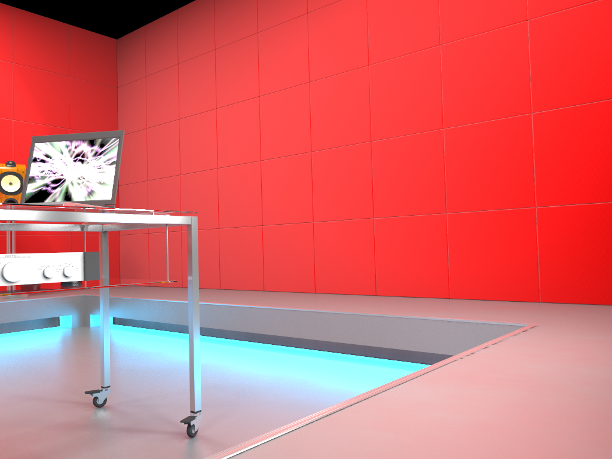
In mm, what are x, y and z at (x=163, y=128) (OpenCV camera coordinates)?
(-1312, -927, 4879)

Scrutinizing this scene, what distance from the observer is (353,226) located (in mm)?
3525

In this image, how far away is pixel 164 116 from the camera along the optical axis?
16.0 feet

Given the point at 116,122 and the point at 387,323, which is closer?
the point at 387,323

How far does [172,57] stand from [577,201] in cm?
363

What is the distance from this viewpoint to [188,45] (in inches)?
183

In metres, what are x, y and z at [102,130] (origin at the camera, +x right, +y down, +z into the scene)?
(-2.01, -0.98, 5.23)

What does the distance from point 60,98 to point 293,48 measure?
7.98 feet

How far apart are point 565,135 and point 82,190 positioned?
7.53 feet

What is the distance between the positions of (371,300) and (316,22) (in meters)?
2.01

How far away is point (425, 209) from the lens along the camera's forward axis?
10.5ft

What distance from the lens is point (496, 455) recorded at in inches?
31.1

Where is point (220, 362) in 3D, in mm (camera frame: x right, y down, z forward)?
(-436, 675, 2692)

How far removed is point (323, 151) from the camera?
3690mm

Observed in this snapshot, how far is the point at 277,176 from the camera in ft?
13.0

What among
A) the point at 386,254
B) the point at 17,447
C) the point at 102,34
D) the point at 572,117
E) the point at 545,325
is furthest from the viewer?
the point at 102,34

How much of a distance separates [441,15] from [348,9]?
71 centimetres

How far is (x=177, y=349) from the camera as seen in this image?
3.09 metres

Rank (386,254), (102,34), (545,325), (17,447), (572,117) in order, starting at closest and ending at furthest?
(17,447)
(545,325)
(572,117)
(386,254)
(102,34)

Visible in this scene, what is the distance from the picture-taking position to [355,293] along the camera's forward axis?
3508 millimetres

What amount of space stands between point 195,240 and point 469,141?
76.8 inches

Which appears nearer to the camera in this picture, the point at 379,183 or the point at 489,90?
the point at 489,90

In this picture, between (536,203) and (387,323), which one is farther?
(536,203)
